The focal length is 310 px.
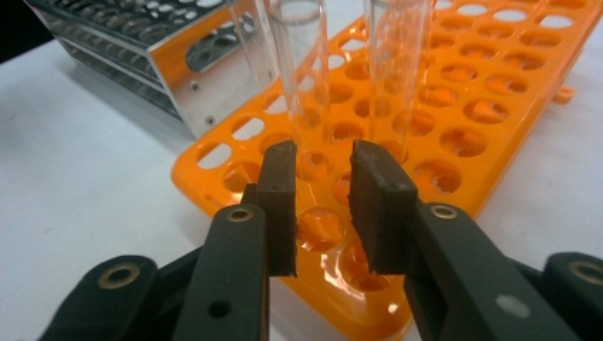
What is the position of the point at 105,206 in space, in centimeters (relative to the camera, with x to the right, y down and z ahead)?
(-13.1, 2.5, 20.6)

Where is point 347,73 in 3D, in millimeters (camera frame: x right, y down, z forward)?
(27, -55, 176)

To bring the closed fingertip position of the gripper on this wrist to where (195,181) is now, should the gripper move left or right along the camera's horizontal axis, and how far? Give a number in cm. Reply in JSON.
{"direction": "left", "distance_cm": 5.7}

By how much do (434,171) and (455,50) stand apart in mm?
87

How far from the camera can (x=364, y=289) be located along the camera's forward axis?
9.8cm

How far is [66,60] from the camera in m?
0.37

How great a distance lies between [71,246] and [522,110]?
10.04 inches

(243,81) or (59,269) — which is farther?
(243,81)

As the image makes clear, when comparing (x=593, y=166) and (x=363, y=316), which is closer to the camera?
(x=363, y=316)

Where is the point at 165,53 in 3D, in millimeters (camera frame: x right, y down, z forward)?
(-82, -71, 187)

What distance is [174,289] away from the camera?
0.210 feet

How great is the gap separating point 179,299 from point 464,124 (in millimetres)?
128

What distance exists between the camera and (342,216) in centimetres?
10.5

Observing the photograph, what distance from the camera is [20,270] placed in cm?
18.4

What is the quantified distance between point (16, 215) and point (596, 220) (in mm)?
347

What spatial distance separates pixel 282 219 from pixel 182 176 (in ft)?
0.28

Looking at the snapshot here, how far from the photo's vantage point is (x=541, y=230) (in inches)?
5.84

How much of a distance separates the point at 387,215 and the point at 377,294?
0.03 metres

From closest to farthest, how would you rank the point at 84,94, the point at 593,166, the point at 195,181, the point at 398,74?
the point at 398,74
the point at 195,181
the point at 593,166
the point at 84,94

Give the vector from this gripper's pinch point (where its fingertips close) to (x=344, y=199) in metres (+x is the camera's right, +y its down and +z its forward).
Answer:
(0.007, 0.004, 0.003)

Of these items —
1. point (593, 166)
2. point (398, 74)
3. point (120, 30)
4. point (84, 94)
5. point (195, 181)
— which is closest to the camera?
point (398, 74)

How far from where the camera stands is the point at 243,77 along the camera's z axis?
0.24 meters

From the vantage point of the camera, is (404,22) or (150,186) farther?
(150,186)

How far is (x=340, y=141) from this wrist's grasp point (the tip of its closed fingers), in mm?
38

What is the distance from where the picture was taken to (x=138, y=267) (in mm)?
60

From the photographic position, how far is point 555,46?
0.16 metres

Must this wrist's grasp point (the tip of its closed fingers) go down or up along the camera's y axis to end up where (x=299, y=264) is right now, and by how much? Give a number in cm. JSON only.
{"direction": "down", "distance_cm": 2.6}
